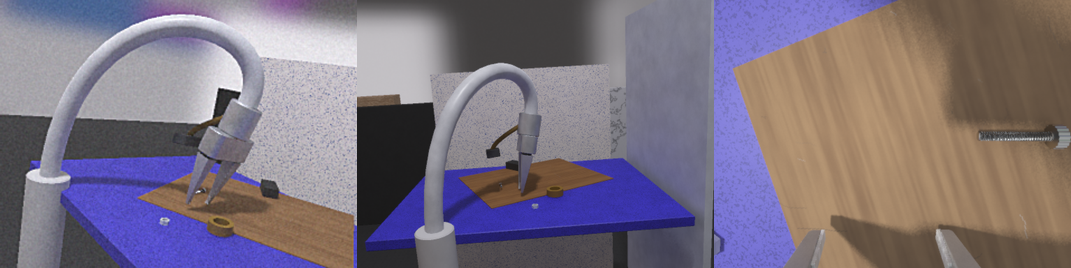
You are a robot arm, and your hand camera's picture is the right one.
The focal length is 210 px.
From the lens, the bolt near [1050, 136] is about 11 cm away.
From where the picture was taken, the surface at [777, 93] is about 12 cm away.
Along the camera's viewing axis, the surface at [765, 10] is 12 cm out.
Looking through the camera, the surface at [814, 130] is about 12 cm away.
